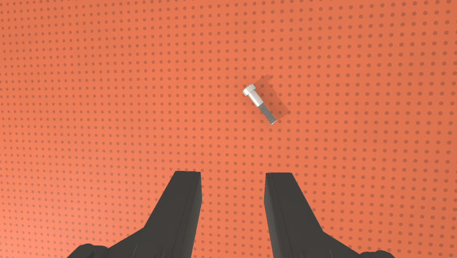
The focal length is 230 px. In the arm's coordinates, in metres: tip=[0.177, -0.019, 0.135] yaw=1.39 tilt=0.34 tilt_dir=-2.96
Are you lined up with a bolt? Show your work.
Bolt: at (258, 102)
Where the gripper would land: (252, 136)
Error right in the image: about 0.008 m
Error up in the image: about 0.041 m
Image right, in the arm's axes = (cos(yaw), sin(yaw)) = (cos(1.39), sin(1.39)) = (0.180, 0.984)
Image up, in the arm's axes = (-sin(yaw), cos(yaw)) = (-0.984, 0.180)
Move = error right * image right + error up * image up = 0.008 * (0.180, 0.984) + 0.041 * (-0.984, 0.180) = (-0.039, 0.015) m
New position = tip + move = (0.177, -0.019) + (-0.039, 0.015) = (0.138, -0.004) m
Distance to move = sqrt((-0.039)^2 + 0.015^2) = 0.042 m
Lined up (within 0.02 m)? 0.042 >= 0.02, so no
